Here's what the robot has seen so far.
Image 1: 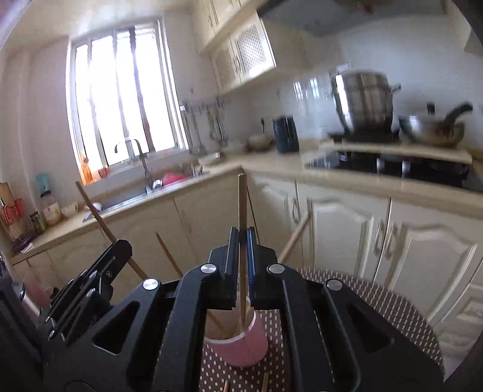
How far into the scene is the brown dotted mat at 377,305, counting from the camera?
approx. 211 millimeters
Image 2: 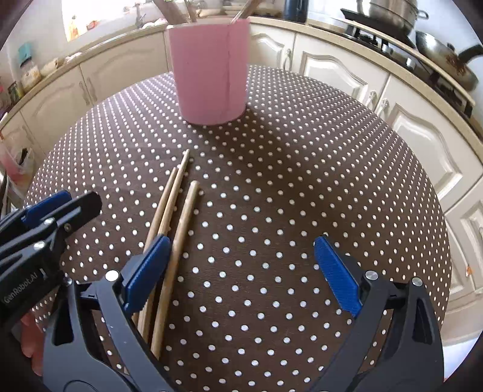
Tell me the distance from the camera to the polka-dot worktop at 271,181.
approx. 152 millimeters
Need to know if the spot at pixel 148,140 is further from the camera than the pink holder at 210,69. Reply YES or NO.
YES
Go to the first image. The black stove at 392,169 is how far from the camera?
approx. 514 millimeters
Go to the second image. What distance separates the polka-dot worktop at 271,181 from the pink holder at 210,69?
approx. 116 millimeters
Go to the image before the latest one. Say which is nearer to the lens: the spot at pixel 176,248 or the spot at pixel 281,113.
the spot at pixel 176,248
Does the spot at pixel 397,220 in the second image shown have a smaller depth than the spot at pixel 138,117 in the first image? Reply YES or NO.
YES
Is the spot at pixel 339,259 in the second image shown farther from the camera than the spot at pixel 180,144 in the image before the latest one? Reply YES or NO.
NO
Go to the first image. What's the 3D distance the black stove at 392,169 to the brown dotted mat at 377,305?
approx. 510 millimeters
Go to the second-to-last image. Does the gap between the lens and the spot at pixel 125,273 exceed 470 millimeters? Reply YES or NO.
YES
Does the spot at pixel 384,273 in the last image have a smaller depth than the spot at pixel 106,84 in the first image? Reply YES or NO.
YES
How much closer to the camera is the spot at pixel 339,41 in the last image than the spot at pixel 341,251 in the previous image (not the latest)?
248 millimeters
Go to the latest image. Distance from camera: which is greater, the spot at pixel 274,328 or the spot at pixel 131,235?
the spot at pixel 131,235
